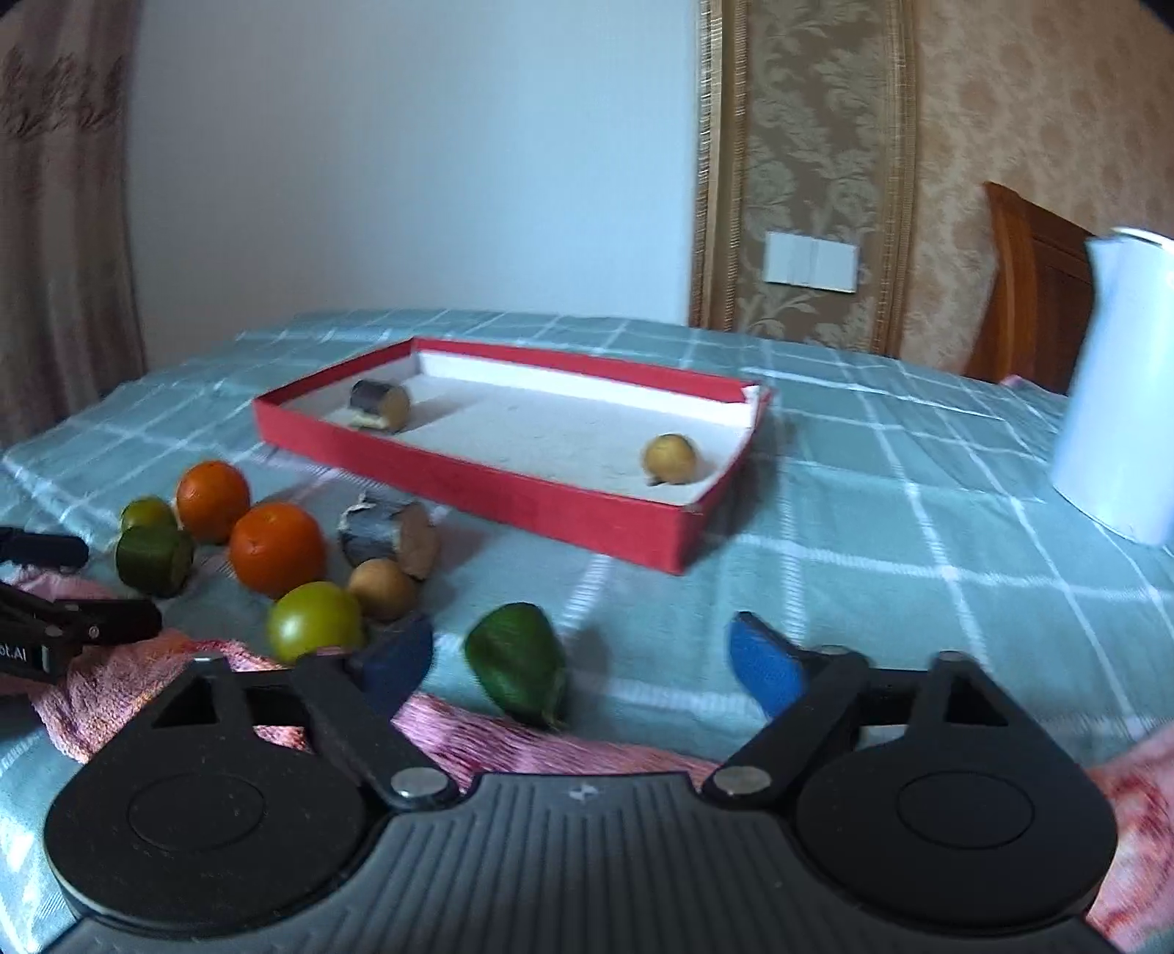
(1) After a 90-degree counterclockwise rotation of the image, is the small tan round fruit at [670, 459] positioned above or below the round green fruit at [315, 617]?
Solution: above
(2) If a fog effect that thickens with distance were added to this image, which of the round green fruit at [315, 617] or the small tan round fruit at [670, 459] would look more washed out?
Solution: the small tan round fruit
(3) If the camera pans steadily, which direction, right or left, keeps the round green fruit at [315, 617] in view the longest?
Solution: left
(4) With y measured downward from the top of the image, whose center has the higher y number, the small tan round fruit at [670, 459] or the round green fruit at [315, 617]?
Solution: the round green fruit
